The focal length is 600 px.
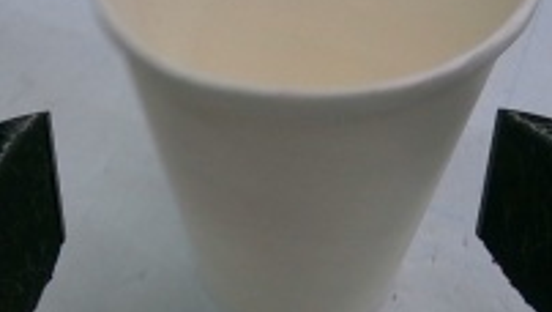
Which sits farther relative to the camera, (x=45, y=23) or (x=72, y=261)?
(x=45, y=23)

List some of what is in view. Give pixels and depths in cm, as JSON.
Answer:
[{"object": "single white paper cup", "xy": [321, 99], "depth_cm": 7.6}]

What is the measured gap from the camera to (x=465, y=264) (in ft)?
0.53

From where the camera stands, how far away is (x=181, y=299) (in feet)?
0.50

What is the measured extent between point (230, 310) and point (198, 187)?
2.08 inches

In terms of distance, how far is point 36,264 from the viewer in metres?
0.09

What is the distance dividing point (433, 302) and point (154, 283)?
72 mm

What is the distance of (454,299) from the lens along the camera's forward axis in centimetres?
15.4

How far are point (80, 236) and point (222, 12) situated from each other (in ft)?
0.25

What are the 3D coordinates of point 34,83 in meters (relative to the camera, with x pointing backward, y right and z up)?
(-0.212, -0.089, 0.027)

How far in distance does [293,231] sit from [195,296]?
0.06m

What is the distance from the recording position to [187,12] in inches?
5.05

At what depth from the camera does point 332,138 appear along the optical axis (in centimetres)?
8.3

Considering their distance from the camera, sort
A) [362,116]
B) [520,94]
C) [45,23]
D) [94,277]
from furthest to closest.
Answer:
[45,23] > [520,94] > [94,277] > [362,116]

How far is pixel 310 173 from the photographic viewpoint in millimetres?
90

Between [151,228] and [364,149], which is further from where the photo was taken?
[151,228]

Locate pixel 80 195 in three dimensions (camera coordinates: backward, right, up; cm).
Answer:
(-17.6, -5.9, -1.2)

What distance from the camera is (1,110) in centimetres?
20.2
